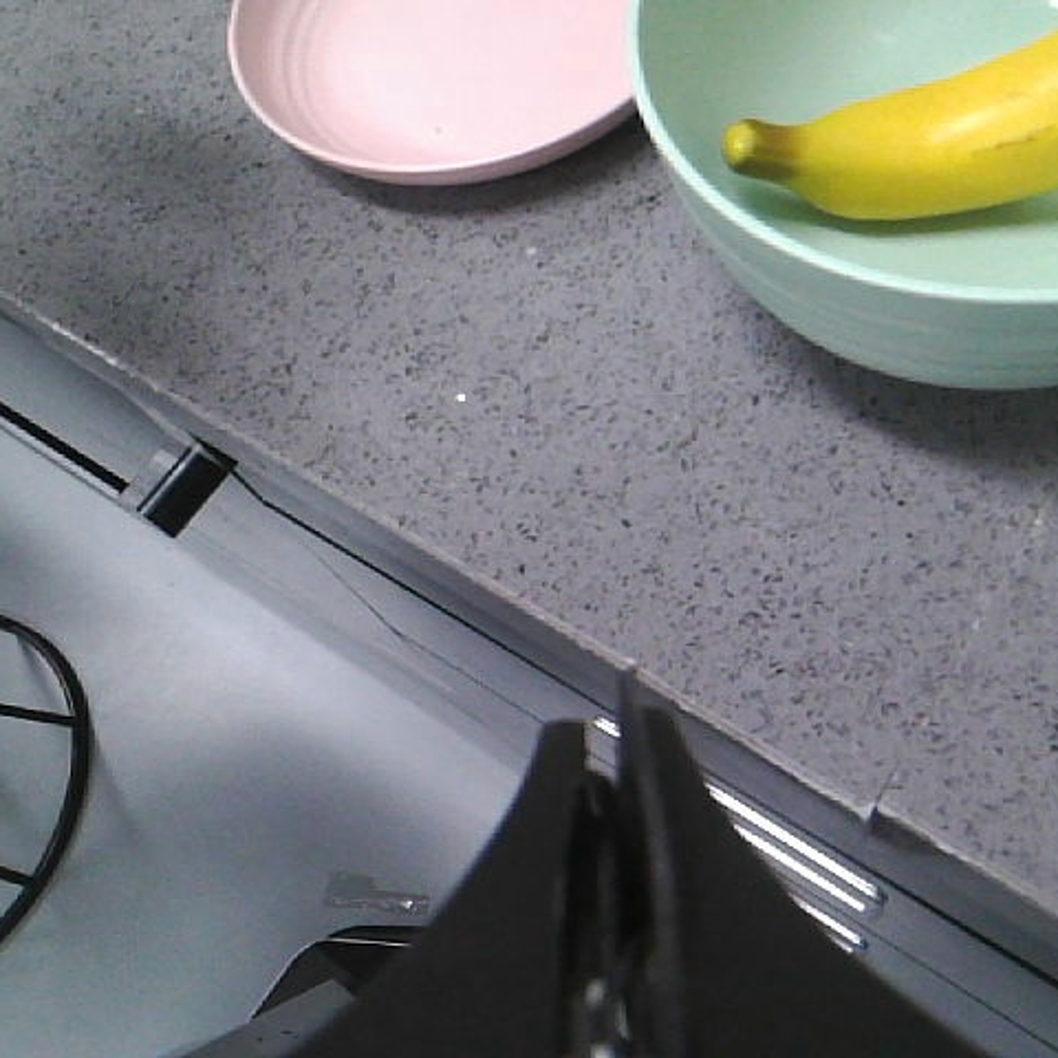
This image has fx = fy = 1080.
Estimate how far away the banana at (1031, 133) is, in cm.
29.9
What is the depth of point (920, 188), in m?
0.317
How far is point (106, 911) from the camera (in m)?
1.203
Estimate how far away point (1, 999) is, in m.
1.182
